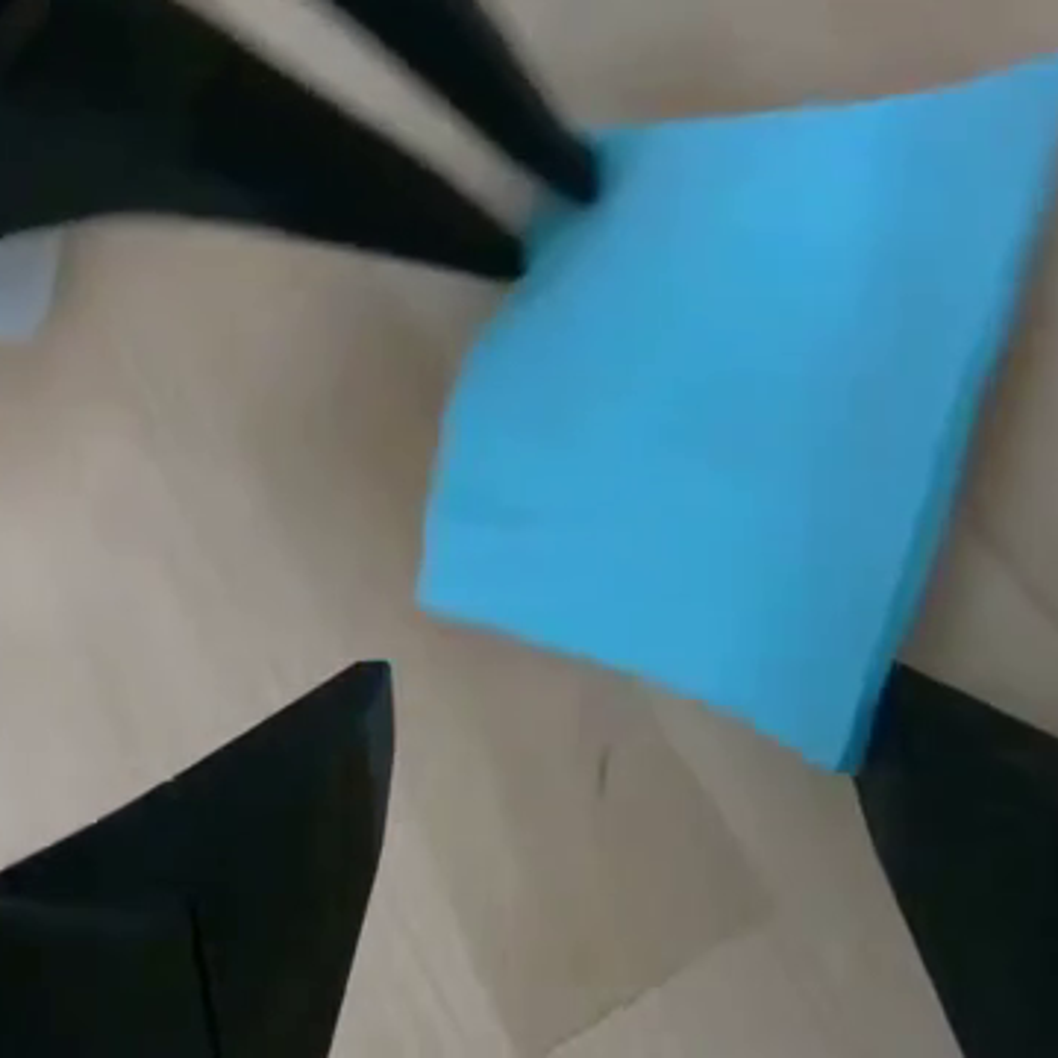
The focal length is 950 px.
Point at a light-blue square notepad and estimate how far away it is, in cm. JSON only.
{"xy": [727, 377], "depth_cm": 12.4}
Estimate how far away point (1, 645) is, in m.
0.24
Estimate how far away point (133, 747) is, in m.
0.20
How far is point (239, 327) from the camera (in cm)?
19.2
